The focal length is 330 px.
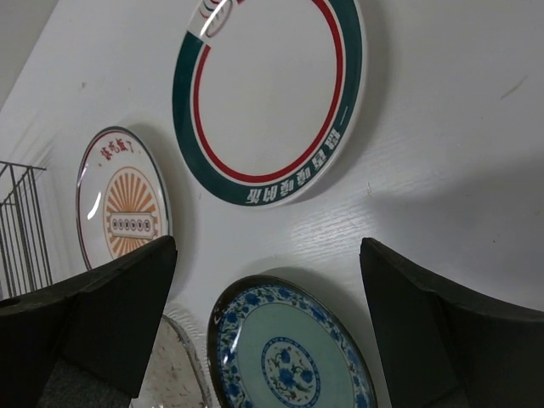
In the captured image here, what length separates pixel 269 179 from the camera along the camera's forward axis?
0.784 feet

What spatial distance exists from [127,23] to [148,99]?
9.5 centimetres

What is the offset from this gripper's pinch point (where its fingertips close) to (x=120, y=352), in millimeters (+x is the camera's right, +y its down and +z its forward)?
(-41, 25, -51)

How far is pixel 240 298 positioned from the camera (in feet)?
0.863

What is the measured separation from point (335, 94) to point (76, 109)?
398mm

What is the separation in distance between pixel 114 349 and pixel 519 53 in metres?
0.203

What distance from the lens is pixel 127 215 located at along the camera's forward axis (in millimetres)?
375

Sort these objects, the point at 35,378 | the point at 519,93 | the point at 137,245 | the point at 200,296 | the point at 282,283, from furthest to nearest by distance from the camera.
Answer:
1. the point at 137,245
2. the point at 200,296
3. the point at 282,283
4. the point at 519,93
5. the point at 35,378

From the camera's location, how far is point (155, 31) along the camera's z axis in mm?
327

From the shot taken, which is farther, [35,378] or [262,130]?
[262,130]

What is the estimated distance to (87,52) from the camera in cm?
41.9

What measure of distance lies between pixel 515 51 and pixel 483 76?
1.6 centimetres

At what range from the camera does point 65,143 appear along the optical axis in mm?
478

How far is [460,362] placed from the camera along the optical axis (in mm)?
66

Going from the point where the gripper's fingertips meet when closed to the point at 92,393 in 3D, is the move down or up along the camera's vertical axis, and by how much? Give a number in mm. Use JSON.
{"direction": "down", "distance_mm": 30}

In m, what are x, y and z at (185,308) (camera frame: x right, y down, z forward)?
(-0.092, 0.105, 0.325)

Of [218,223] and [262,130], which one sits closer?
[262,130]

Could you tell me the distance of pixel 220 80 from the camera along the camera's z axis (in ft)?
0.893

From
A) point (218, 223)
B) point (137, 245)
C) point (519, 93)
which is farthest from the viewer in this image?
point (137, 245)

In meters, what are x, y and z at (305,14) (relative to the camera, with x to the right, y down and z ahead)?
(0.017, -0.125, 0.220)

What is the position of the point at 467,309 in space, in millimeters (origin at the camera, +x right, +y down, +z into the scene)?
(39, 23, 69)

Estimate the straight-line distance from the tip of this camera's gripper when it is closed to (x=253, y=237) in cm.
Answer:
11.5

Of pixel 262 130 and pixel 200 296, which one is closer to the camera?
pixel 262 130

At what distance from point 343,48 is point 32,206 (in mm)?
618

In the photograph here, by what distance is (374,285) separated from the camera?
0.410 feet

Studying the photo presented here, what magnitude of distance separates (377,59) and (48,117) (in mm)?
527

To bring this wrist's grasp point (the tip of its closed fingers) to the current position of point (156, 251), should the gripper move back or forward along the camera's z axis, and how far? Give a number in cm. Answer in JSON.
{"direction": "back", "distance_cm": 2.3}
